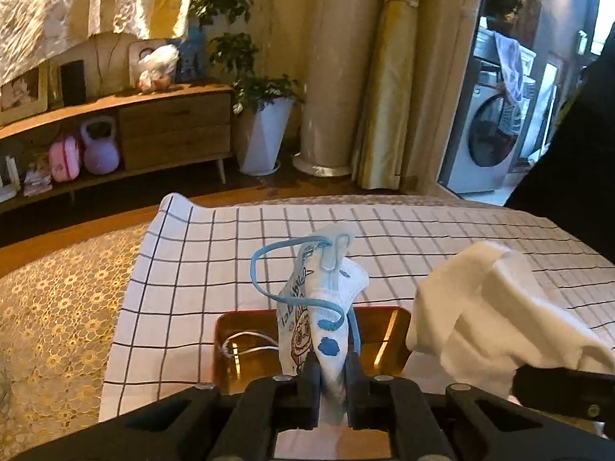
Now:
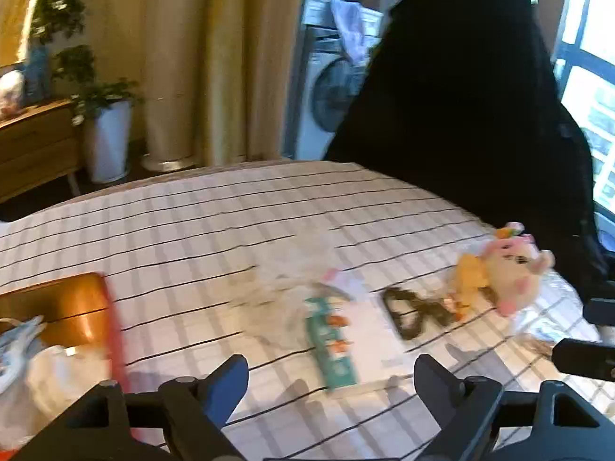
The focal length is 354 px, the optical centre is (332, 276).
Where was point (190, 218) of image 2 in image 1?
[432, 253]
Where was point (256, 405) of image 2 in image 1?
hidden
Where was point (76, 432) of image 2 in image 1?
on the gripper
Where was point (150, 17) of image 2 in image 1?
[318, 19]
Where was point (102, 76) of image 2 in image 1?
[264, 68]
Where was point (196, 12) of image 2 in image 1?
[367, 23]
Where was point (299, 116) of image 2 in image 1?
[456, 146]
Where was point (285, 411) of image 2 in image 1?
hidden
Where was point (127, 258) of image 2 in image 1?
[383, 284]
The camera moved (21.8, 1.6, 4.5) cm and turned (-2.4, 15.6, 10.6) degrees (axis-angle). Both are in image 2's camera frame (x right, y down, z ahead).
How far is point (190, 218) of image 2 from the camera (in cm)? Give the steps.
In image 1: (432, 253)
Lens distortion: too large to triangulate
Depth by eye ≈ 51.5 cm
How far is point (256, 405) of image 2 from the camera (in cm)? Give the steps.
In image 1: hidden, so can't triangulate
Depth by eye ≈ 30.0 cm
